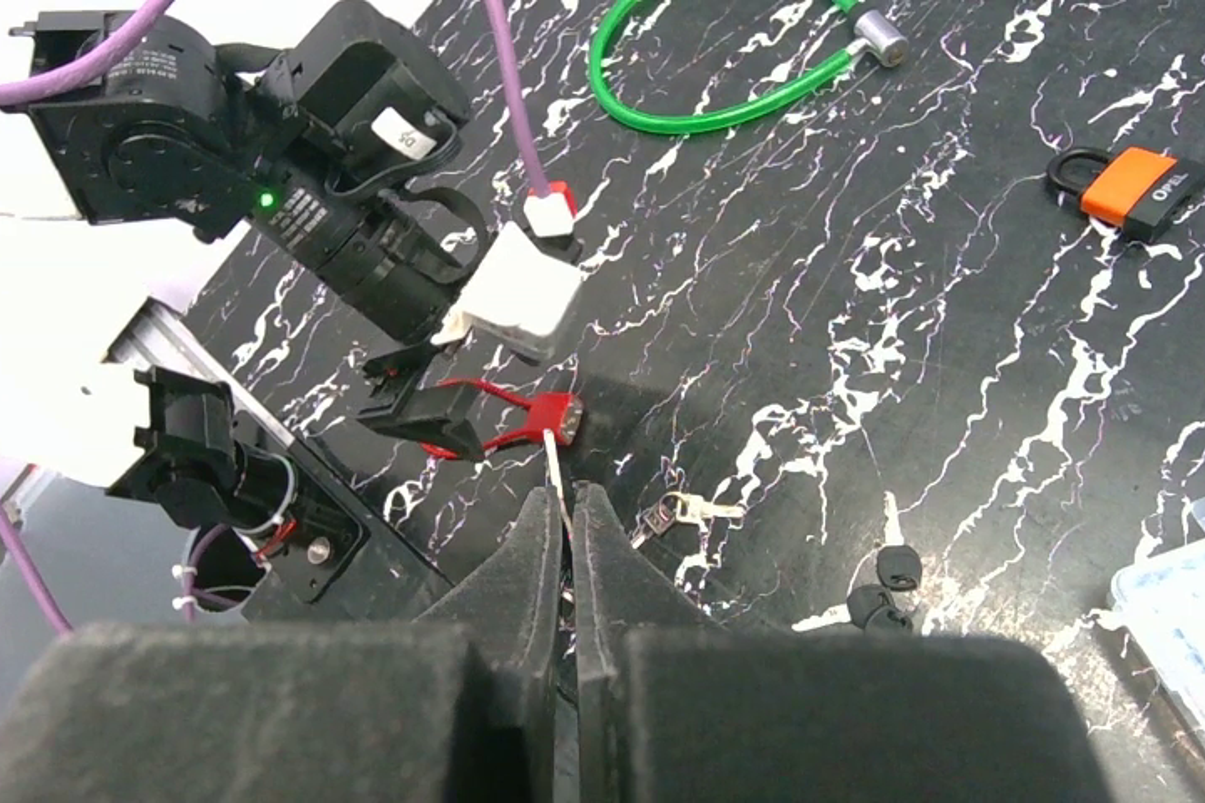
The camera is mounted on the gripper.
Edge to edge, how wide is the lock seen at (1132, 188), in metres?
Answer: 0.046
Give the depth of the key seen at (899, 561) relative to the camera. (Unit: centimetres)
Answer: 38.5
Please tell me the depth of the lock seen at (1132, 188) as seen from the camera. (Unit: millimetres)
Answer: 397
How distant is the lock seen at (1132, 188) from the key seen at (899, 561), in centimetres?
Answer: 24.4
